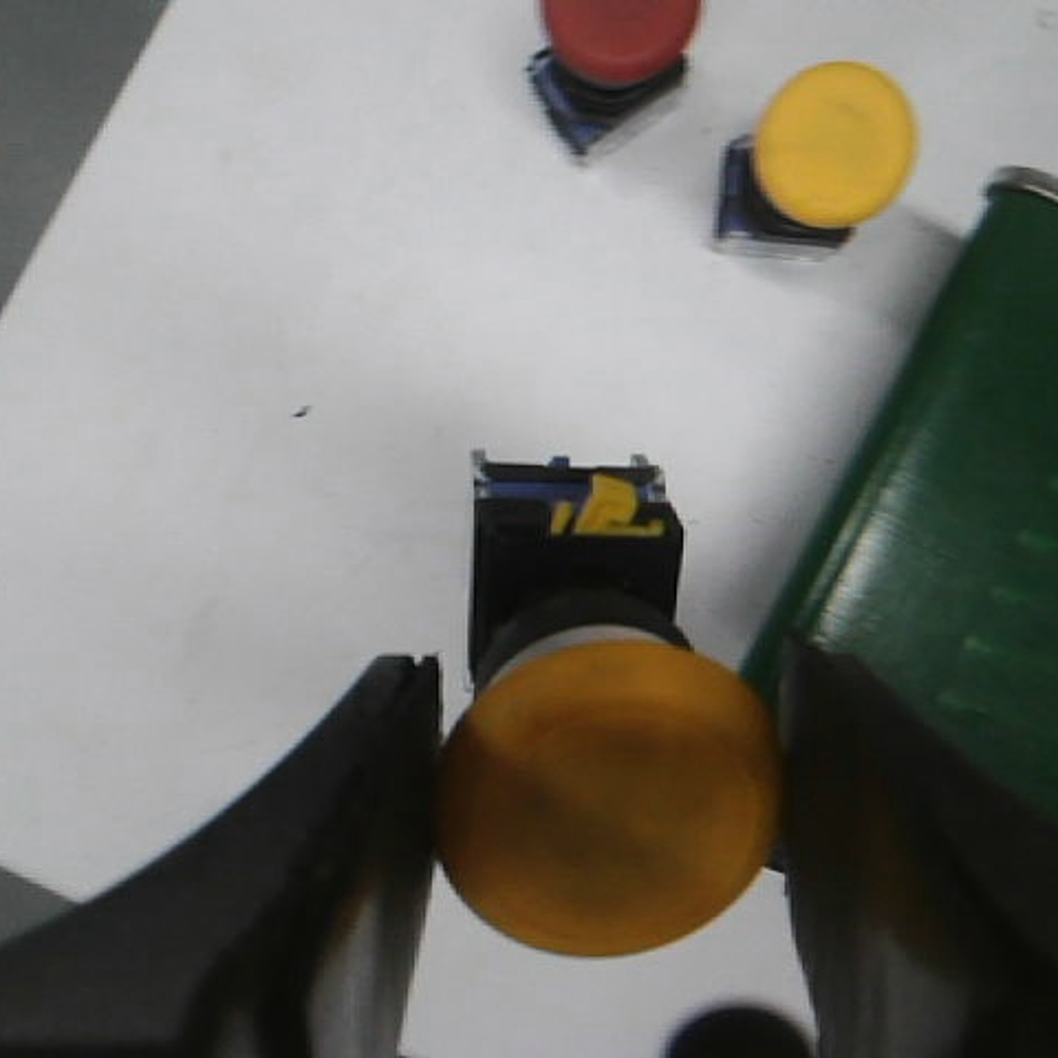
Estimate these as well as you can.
Question: Any idea how wide the yellow button at (834,142) is?
Answer: I'd estimate 1.5 in.

Question: What's the distance from my viewpoint to the yellow button at (834,142)?
Answer: Around 10.1 in.

Question: Depth reading at the red button at (613,42)?
Answer: Roughly 10.0 in from the viewpoint.

